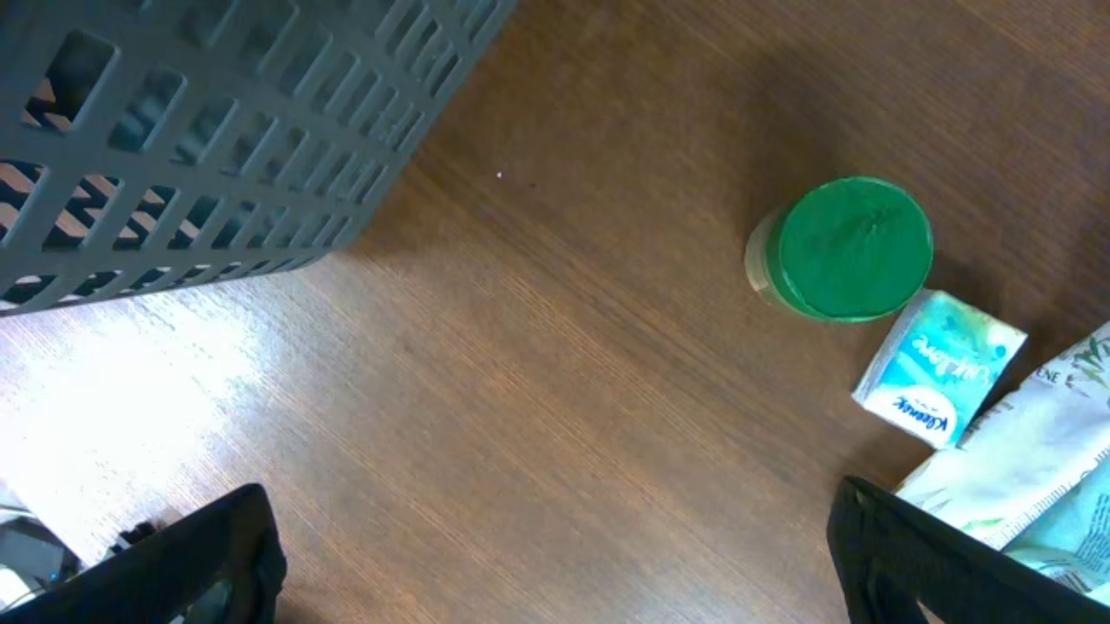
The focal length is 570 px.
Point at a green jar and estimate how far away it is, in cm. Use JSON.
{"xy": [838, 253], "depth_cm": 25.2}
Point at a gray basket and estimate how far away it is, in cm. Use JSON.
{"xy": [217, 120], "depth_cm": 18.9}
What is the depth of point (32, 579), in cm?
42.2
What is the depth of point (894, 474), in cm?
33.2
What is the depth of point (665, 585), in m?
0.35
